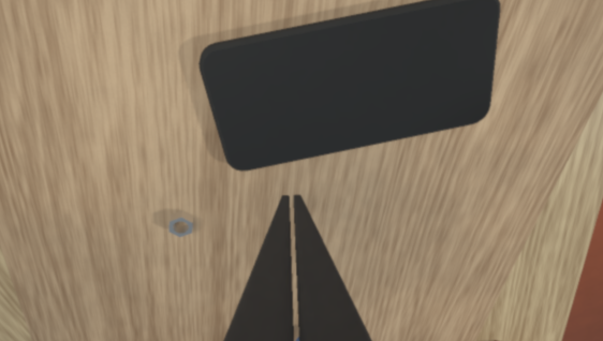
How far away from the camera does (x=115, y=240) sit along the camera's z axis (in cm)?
23.9

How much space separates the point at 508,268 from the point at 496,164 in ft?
0.320

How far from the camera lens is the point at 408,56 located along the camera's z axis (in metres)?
0.194

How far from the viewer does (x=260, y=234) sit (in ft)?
0.828

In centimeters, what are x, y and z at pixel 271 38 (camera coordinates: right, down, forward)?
(-1.3, -5.9, 18.0)

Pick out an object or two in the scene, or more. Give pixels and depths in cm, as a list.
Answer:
- nut (180, 228): 23.8 cm
- phone (353, 79): 19.7 cm

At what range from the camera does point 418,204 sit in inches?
10.15

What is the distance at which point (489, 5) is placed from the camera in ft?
0.613

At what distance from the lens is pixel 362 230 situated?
26.3cm

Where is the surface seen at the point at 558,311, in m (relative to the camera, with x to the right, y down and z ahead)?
(0.207, 0.113, 0.342)

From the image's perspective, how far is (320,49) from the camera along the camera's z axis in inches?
7.34

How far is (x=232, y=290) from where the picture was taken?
0.904 ft
